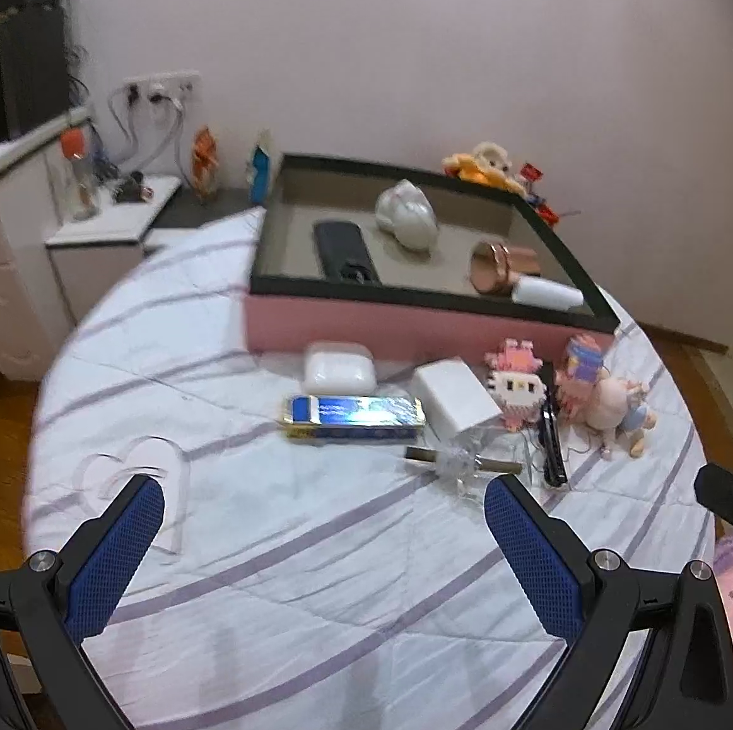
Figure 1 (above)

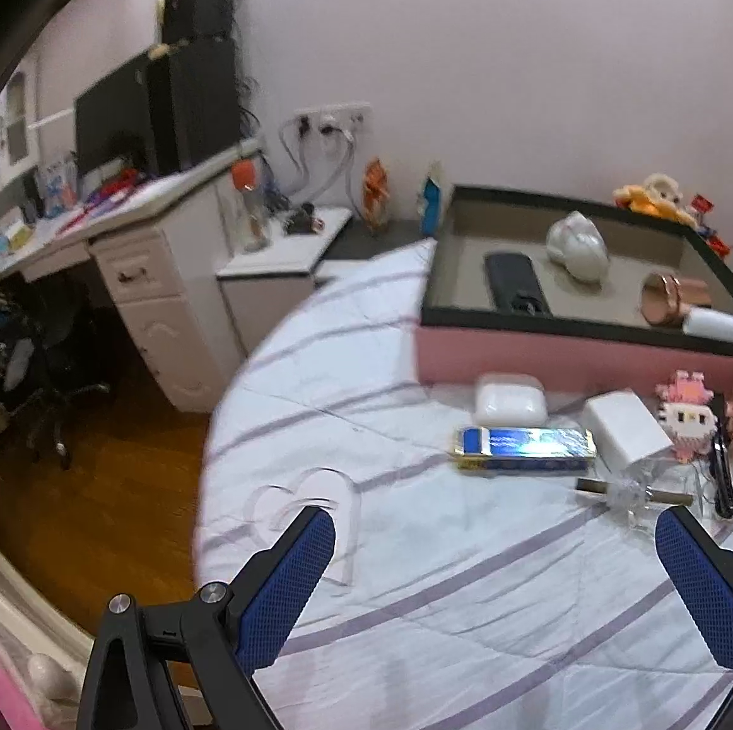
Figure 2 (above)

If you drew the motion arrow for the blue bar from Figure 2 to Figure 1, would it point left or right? Left.
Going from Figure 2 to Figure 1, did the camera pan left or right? Right.
